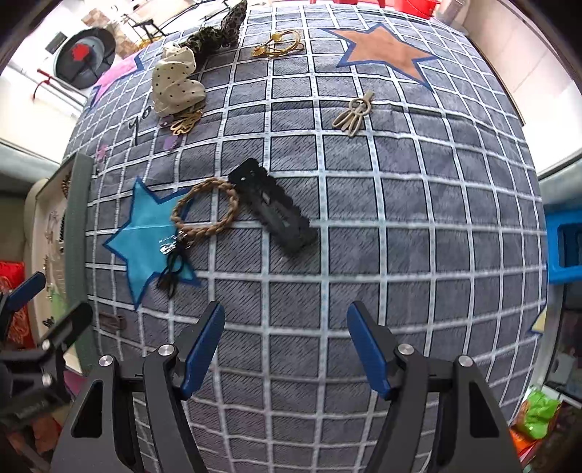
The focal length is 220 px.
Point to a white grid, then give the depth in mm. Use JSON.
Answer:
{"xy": [400, 226], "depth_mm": 150}

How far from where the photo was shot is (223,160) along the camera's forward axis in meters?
0.176

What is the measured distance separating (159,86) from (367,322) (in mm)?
262

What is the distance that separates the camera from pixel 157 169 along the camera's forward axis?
0.186m

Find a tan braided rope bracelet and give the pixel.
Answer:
(206, 207)

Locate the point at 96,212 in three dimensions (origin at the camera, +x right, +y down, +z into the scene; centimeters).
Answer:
(-23.3, -4.4, 20.0)

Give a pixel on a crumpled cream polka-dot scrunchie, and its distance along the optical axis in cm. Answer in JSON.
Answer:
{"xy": [175, 84], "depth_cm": 15.9}

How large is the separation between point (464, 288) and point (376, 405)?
4.75 inches

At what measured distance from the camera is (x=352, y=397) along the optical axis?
143 mm

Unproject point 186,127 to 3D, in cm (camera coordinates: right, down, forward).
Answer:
(-10.0, -12.3, 18.7)

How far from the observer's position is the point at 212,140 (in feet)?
0.589

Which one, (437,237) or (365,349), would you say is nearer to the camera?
(365,349)

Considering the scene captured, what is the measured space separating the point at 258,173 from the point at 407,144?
0.421 feet

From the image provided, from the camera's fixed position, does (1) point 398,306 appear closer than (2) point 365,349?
No

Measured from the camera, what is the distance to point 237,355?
16.0 cm

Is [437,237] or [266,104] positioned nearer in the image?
[437,237]

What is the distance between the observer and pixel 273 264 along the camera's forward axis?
16.2 centimetres

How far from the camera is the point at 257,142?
17.4 cm

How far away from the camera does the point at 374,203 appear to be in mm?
154

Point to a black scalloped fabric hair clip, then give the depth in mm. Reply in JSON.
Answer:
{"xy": [273, 211], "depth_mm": 161}

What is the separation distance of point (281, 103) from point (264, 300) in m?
0.171
